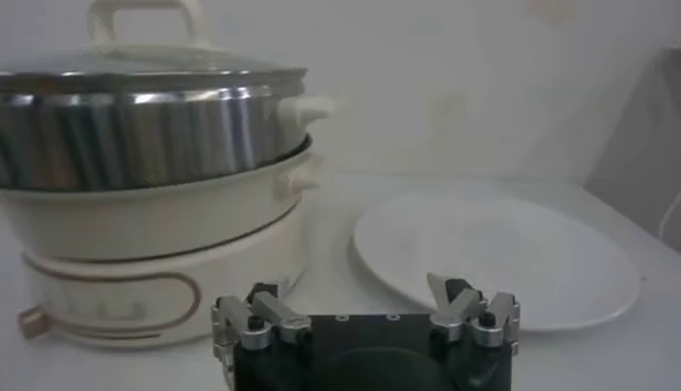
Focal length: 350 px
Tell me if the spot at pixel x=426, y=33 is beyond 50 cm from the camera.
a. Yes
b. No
a
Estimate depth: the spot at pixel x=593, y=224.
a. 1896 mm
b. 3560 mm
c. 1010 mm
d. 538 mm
d
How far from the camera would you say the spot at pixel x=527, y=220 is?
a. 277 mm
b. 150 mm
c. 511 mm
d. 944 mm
c
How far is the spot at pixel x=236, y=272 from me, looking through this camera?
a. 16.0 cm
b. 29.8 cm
b
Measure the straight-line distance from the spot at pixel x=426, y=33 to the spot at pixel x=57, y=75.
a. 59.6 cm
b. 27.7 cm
a
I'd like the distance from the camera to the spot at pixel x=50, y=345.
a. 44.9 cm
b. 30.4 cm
b
